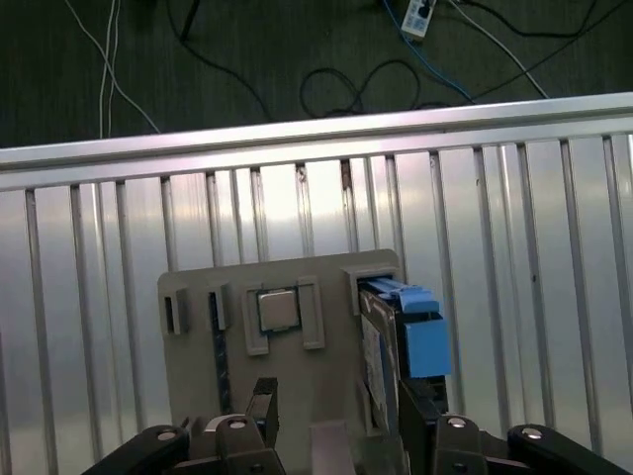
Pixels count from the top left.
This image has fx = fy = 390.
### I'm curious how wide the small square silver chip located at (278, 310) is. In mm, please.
31

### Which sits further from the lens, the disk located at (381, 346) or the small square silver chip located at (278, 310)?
small square silver chip

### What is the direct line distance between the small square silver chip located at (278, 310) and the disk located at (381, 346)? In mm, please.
121

